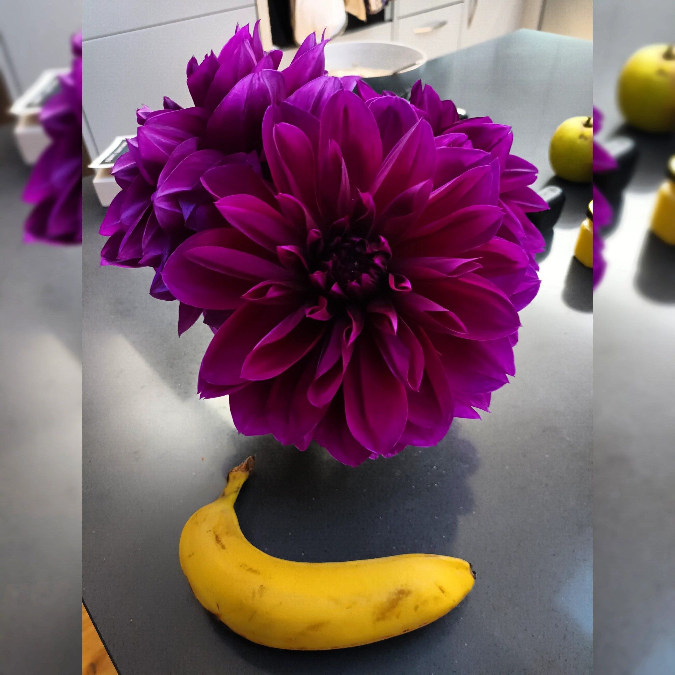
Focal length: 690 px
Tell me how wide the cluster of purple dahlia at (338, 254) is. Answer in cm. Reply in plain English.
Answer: Best guess: 21.3 centimetres.
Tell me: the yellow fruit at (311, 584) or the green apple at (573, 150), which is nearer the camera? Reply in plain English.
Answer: The yellow fruit is nearer.
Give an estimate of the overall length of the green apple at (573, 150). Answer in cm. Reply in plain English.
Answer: 6.9 centimetres, roughly.
